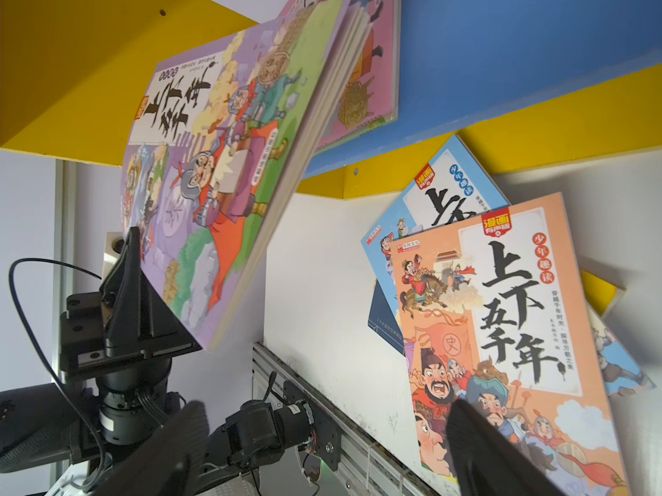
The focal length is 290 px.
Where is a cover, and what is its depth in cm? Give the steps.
Position in the image: (499, 335)
Edges: (412, 395), (595, 353)
Size in the image = √((595 − 412)² + (395 − 353)²) = 188 px
Real size ≈ 17.6 cm
Distance from the camera = focal length × real size ÷ size in the image = 290 × 17.6 ÷ 188 = 27.1 cm
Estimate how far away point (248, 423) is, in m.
0.474
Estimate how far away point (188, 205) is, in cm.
17.2
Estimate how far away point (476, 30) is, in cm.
15.5
